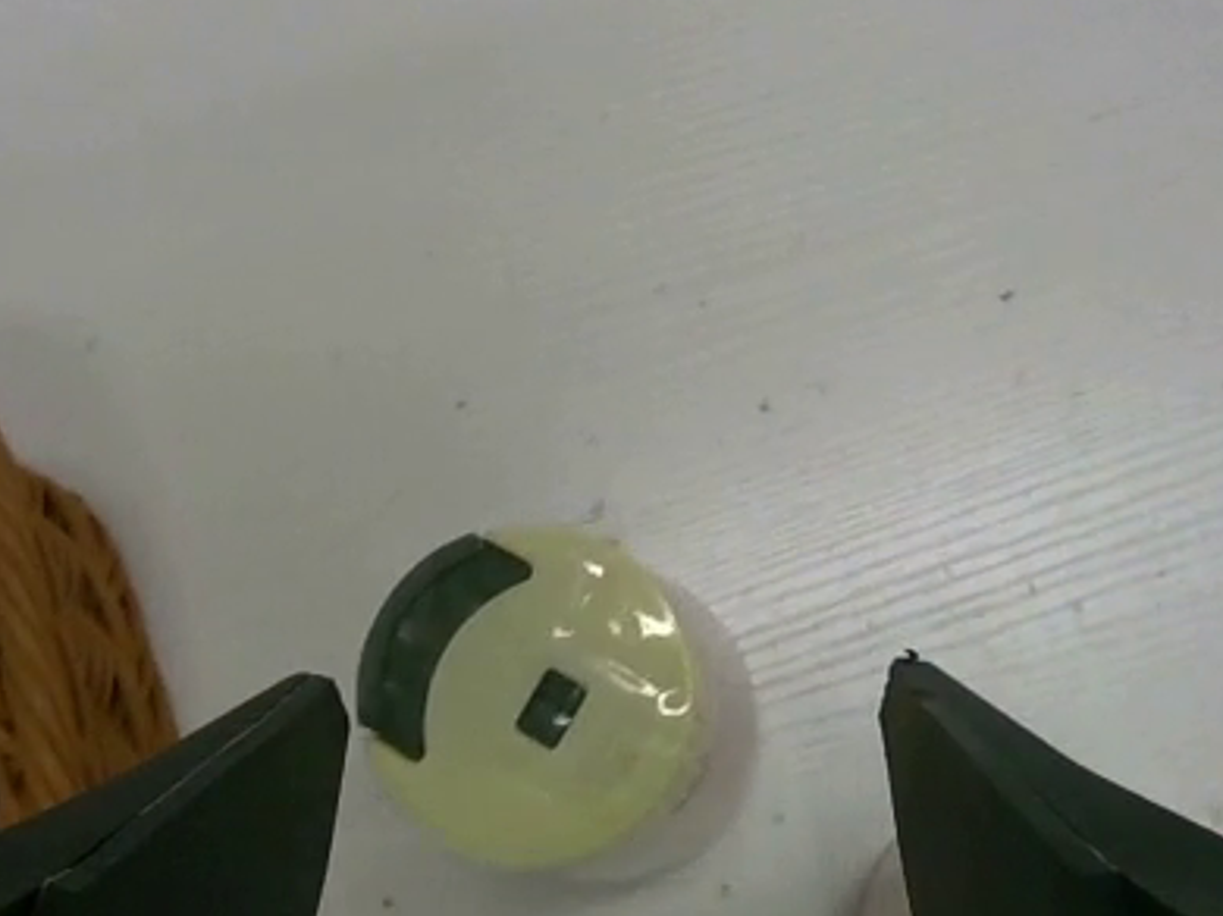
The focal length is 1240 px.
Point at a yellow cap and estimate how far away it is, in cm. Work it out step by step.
Location: (531, 669)
Endpoints: (441, 549), (617, 839)
Size in the image = sqrt((617 - 441)^2 + (839 - 549)^2) = 339 px
Real size ≈ 4.6 cm
Depth = focal length * real size / size in the image = 1240 * 4.6 / 339 = 16.8 cm
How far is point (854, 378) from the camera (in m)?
0.279
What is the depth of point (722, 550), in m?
0.274
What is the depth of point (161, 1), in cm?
31.3
